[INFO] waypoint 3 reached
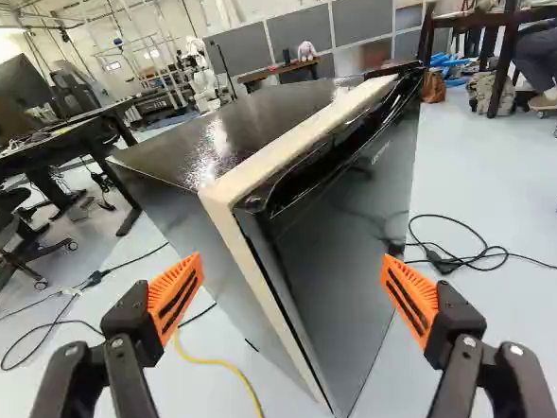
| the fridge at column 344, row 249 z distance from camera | 0.314m |
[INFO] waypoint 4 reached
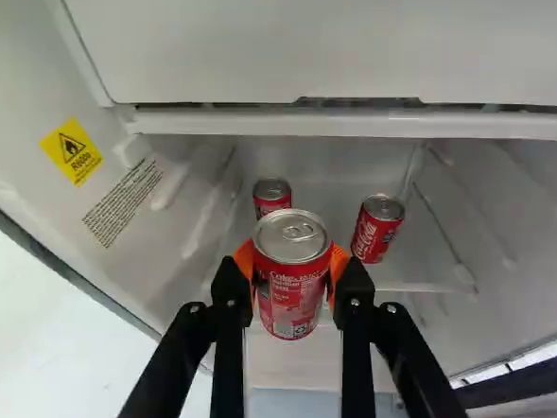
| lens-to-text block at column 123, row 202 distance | 0.189m |
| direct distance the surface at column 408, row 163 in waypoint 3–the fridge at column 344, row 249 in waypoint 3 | 0.288m |
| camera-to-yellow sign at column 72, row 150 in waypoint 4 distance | 0.147m |
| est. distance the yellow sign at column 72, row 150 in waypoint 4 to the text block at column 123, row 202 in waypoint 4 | 0.053m |
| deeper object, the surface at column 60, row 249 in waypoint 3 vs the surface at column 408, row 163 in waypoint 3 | the surface at column 60, row 249 in waypoint 3 |
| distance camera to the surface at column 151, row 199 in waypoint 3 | 0.364m |
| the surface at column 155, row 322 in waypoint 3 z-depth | 0.123m |
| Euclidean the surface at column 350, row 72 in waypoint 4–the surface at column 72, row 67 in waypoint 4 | 0.169m |
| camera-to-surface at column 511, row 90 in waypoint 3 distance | 1.698m |
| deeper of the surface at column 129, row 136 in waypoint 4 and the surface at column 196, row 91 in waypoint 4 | the surface at column 129, row 136 in waypoint 4 |
